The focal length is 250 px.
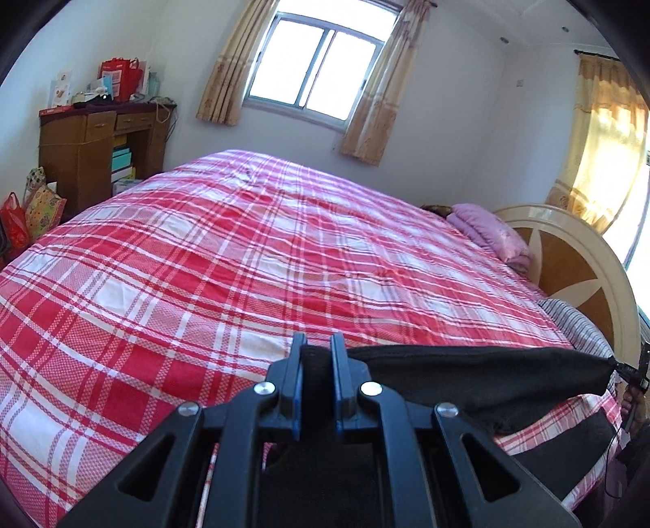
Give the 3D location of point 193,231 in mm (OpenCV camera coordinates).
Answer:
(-188, -69, 339)

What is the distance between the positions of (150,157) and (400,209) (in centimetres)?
198.2

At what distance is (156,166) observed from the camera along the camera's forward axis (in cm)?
171.2

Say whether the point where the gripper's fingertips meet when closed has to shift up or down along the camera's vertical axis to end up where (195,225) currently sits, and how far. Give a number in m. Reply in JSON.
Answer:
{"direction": "up", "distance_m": 0.115}

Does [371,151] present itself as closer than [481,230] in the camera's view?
No

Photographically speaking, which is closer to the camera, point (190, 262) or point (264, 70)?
point (190, 262)

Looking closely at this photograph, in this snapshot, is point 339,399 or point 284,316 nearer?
point 339,399

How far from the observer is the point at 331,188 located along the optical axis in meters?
0.945

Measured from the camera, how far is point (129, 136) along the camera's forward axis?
132.0 centimetres

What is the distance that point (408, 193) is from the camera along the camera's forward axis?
2204 millimetres

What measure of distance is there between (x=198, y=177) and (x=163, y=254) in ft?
1.185

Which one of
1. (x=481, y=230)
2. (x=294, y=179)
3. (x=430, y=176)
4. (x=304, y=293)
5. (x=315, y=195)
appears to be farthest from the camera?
(x=430, y=176)

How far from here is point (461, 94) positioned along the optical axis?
64.89 inches

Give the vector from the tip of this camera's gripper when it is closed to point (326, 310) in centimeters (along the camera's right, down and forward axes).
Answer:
(1.1, 0.9, 19.7)

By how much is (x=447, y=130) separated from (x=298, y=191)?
206.8 cm

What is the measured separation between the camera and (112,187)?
1.248 meters

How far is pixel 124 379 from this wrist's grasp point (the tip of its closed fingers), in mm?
155

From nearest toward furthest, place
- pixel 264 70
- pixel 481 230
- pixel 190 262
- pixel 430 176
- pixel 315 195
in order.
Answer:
pixel 190 262 < pixel 315 195 < pixel 481 230 < pixel 264 70 < pixel 430 176

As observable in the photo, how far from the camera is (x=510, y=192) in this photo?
1.485 meters

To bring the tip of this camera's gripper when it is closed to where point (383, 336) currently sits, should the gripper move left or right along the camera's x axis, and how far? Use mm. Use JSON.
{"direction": "right", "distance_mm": 88}

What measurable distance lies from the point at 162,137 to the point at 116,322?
222.7 cm

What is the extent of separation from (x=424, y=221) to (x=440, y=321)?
89.0cm

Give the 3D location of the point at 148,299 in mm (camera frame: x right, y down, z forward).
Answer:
(-172, 23, 212)

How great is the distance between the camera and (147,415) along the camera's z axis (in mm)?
128

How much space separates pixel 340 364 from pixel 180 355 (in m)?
0.158

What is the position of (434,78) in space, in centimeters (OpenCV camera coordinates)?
(110.1, -186.5, 158.7)

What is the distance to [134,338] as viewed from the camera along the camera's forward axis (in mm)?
169
